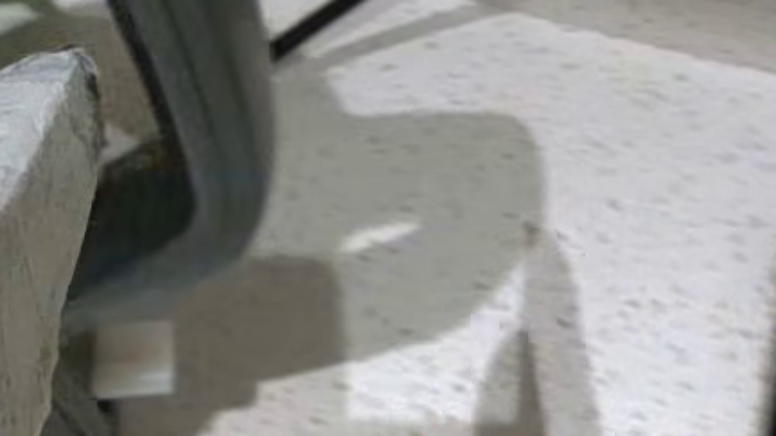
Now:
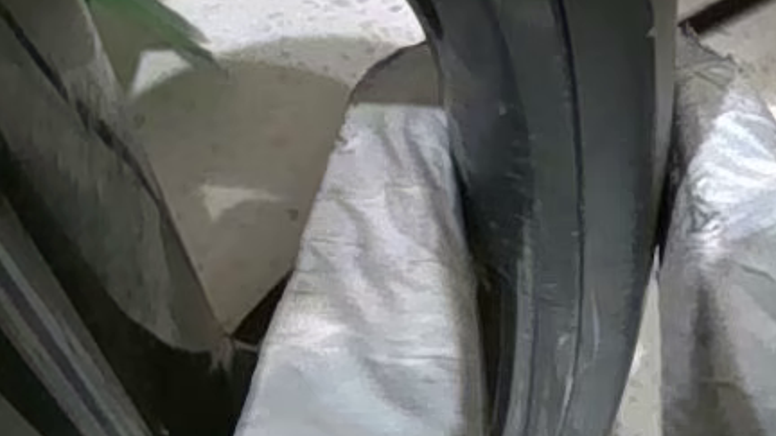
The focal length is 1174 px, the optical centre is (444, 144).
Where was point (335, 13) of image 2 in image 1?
out of view
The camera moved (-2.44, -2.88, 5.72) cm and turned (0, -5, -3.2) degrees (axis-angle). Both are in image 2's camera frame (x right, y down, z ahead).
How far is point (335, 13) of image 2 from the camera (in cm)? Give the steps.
In image 1: out of view, so can't triangulate
Depth by eye ≈ 34.6 cm
